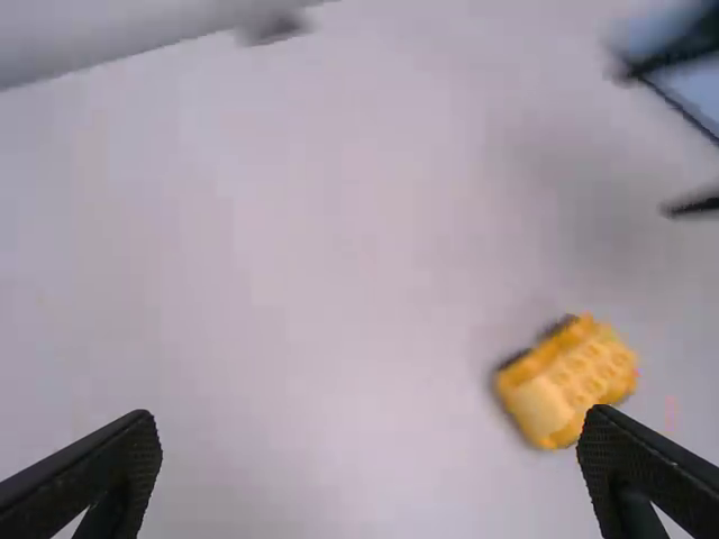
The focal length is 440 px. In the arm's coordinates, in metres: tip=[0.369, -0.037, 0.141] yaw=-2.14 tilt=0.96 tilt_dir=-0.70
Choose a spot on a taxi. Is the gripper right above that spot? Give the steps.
Taxi: pixel (570, 380)
Spot straight below the gripper: (311, 480)
Gap right in the picture ≈ 0.155 m
Gap up in the picture ≈ 0.056 m
Picture right, in the arm's axes = (cos(yaw), sin(yaw)) = (cos(-2.14), sin(-2.14)) = (-0.539, -0.842)
Picture up, in the arm's axes = (-sin(yaw), cos(yaw)) = (0.842, -0.539)
Move = gap right × picture right + gap up × picture up = 0.155 × (-0.539, -0.842) + 0.056 × (0.842, -0.539) = (-0.036, -0.161) m
Goal = tip + move = (0.369, -0.037) + (-0.036, -0.161) = (0.333, -0.198) m
Length of the move = √((-0.036)² + (-0.161)²) = 0.165 m
Lined up (within 0.02 m)? 0.165 ≥ 0.02, so no
